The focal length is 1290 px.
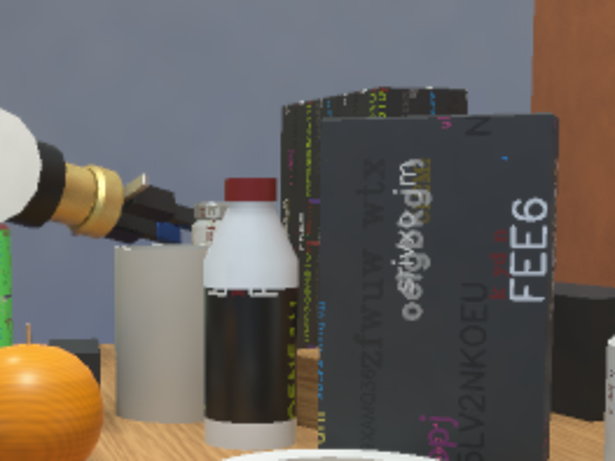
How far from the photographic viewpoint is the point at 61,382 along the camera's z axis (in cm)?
60.3

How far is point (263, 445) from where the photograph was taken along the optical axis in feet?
2.354

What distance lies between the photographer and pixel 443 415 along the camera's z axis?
0.590 metres

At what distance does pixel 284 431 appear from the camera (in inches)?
28.54

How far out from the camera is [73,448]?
604 millimetres

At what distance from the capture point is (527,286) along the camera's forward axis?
0.580 metres
